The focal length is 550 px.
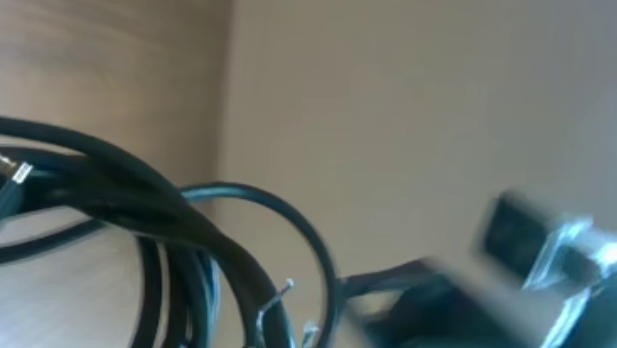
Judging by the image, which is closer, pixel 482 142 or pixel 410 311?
pixel 410 311

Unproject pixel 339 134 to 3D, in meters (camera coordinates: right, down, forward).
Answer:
(0.048, -0.062, 0.863)

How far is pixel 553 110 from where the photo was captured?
80.4 cm

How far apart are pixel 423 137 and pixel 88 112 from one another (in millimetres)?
513

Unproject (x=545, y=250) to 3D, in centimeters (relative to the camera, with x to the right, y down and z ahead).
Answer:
(12.2, 4.0, 28.8)

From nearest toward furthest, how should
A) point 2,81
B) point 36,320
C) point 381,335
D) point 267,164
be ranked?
point 381,335 → point 2,81 → point 36,320 → point 267,164

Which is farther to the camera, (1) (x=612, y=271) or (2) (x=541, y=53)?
(2) (x=541, y=53)

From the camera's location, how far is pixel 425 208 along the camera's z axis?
2.807 feet

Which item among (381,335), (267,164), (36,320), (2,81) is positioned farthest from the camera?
(267,164)

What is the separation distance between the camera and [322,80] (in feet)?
2.803

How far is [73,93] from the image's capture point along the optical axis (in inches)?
18.28

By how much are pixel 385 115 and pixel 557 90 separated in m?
0.246

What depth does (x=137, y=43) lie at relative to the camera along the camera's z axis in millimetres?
563

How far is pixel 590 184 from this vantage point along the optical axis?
811mm

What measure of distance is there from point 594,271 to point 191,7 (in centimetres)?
56.6

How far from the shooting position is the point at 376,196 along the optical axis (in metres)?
0.866

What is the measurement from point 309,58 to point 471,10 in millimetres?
246

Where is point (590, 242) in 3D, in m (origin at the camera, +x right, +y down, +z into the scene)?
(0.144, 0.035, 0.284)

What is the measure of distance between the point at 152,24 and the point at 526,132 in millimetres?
548

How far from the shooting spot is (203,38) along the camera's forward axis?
2.430ft

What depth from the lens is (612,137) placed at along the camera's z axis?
798 mm

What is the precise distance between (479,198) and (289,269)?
308 mm

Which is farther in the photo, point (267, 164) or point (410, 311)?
point (267, 164)
